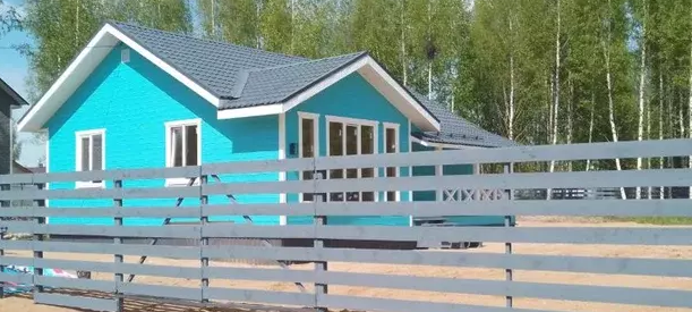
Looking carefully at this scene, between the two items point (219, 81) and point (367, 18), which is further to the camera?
point (367, 18)

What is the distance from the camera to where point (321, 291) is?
21.9ft

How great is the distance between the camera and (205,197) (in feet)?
25.7

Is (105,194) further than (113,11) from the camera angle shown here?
No

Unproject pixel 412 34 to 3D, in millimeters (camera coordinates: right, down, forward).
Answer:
(3108, -5609, 35715)

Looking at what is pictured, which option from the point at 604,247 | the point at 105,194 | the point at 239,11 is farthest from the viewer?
the point at 239,11

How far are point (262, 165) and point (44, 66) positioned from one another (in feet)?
101

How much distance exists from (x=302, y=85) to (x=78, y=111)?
6849mm

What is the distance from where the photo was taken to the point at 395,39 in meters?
36.3

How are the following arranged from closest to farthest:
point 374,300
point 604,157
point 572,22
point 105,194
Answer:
1. point 604,157
2. point 374,300
3. point 105,194
4. point 572,22

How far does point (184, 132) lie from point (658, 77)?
84.5ft

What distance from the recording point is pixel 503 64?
1400 inches

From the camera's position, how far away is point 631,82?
33565 millimetres

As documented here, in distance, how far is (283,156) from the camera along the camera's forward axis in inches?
574

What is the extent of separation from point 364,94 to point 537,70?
19155 mm

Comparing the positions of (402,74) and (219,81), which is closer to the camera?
(219,81)

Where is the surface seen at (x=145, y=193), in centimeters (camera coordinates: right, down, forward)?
(-218, 41, 841)

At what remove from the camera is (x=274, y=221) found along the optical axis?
14.4m

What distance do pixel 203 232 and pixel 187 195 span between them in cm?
49

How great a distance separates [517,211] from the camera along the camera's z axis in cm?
548

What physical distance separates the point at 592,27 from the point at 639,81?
142 inches

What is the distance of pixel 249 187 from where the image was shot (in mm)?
7355

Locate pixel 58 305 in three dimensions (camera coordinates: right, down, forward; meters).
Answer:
(-3.41, 1.78, 9.15)
